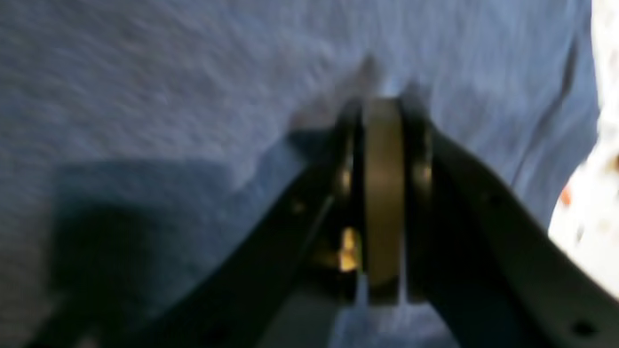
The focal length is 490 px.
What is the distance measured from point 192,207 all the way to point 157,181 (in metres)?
0.013

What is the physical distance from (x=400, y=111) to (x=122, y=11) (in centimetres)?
10.4

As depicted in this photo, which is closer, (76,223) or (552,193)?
(76,223)

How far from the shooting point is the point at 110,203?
0.148 meters

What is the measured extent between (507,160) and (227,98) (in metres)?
0.131

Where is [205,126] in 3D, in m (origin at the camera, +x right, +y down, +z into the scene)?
(-0.032, -0.016, 0.164)

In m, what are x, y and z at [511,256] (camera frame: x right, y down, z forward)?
(0.028, 0.012, 0.065)

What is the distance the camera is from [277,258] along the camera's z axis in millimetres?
73

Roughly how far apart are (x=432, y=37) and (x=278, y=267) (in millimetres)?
176

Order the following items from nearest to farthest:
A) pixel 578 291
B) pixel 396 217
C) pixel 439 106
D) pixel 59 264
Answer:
1. pixel 578 291
2. pixel 396 217
3. pixel 59 264
4. pixel 439 106

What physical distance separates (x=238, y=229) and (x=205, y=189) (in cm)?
1.6

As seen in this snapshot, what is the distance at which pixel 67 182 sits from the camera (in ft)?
0.473

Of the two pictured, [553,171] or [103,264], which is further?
[553,171]

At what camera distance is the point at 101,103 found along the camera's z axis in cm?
15.1

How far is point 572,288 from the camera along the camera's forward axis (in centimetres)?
5.8

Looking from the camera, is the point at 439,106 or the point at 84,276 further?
the point at 439,106

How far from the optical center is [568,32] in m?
0.261

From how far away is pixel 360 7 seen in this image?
7.95 inches

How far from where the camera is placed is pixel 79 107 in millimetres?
148

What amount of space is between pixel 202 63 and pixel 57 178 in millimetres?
55

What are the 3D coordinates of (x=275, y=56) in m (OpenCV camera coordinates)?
(-0.012, -0.043, 0.181)

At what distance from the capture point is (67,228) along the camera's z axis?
142 millimetres

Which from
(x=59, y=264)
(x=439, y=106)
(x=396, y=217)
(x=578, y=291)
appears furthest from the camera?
(x=439, y=106)
